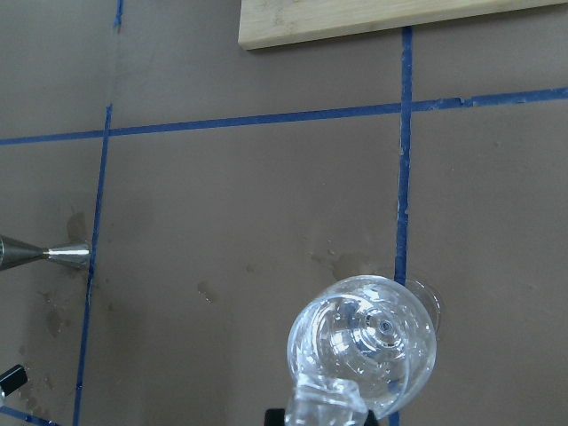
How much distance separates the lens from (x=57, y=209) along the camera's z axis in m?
0.590

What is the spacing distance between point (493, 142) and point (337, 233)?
165mm

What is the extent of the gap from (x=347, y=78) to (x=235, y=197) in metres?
0.178

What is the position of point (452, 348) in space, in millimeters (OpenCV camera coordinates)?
(147, 120, 361)

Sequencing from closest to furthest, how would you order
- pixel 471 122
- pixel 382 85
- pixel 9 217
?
pixel 471 122 < pixel 382 85 < pixel 9 217

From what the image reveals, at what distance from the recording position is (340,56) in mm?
437

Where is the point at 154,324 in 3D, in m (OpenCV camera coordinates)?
(-0.157, 0.136, 0.496)

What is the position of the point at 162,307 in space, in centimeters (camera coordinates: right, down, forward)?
(-14.7, 11.5, 49.3)

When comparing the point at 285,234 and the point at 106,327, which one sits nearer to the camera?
the point at 285,234

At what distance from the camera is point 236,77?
48.9cm

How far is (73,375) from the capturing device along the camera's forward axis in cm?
54.0

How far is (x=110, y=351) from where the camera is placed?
0.519 m

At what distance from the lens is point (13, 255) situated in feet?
1.526

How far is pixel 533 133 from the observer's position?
354 mm

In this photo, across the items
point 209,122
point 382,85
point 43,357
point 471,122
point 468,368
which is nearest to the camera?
point 468,368

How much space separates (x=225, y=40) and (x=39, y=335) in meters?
0.477

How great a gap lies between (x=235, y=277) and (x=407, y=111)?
9.90 inches

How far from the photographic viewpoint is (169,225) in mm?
504

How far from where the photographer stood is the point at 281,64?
0.466m

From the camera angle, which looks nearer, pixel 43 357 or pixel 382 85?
pixel 382 85

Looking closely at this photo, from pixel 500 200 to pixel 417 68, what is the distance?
5.88 inches

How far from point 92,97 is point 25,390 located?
426mm

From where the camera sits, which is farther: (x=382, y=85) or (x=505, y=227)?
(x=382, y=85)
